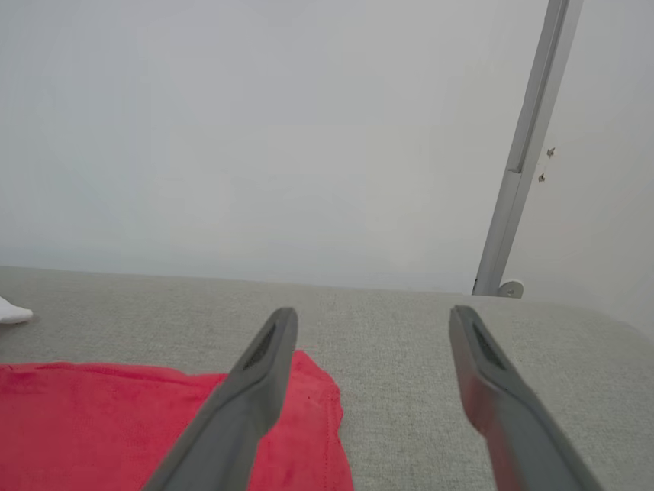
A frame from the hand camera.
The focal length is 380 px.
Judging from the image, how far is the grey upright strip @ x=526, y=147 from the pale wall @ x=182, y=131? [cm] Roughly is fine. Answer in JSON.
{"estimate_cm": 48}
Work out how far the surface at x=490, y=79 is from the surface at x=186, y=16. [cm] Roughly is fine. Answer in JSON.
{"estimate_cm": 37}
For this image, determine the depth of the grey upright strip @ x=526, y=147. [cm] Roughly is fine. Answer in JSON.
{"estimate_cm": 52}
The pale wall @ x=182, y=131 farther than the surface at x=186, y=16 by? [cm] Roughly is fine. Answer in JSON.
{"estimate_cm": 7}
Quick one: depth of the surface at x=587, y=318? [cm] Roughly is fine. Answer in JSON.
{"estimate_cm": 38}
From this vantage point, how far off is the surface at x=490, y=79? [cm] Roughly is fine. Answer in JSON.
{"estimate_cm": 46}
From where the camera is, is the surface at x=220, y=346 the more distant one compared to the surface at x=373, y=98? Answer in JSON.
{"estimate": false}
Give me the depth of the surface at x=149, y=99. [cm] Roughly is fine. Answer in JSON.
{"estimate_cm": 49}
